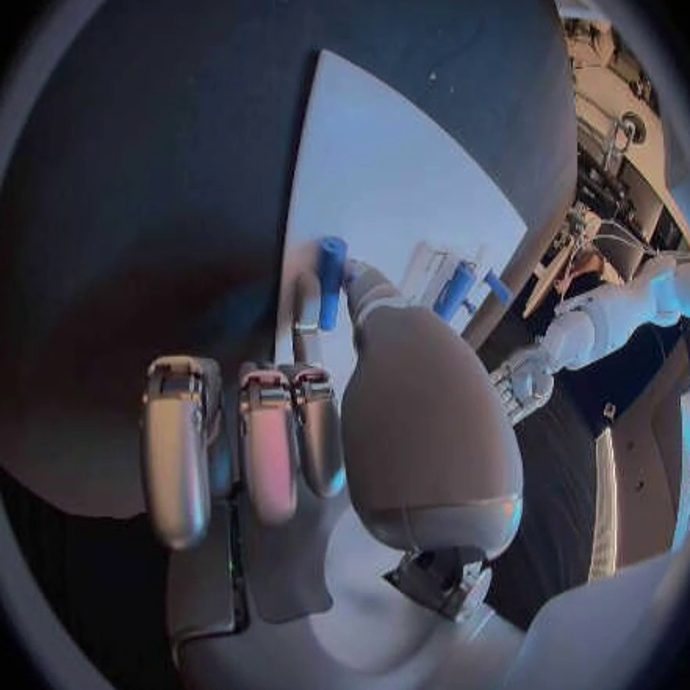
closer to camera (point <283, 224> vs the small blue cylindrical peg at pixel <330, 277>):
point <283, 224>
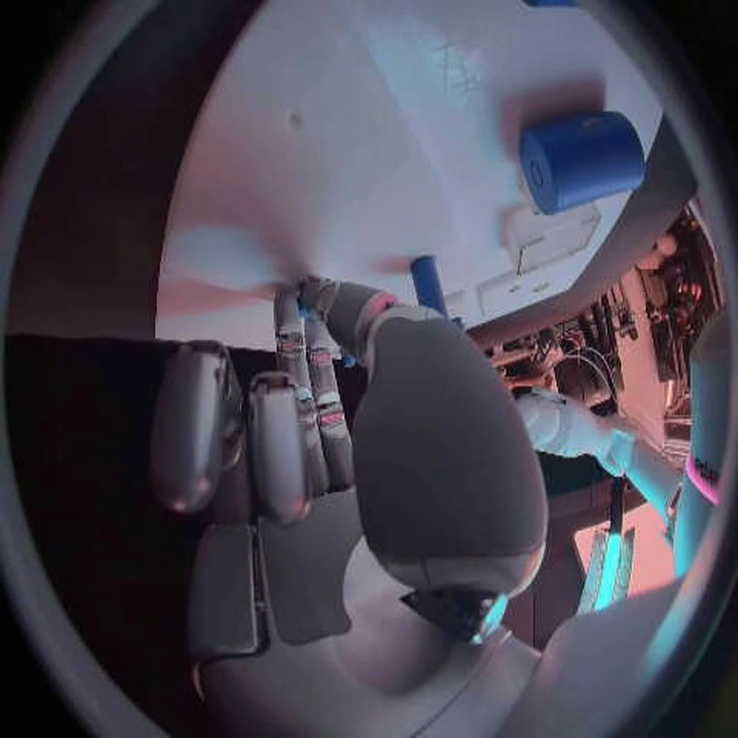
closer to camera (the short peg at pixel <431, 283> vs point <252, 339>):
short peg at pixel <431, 283>
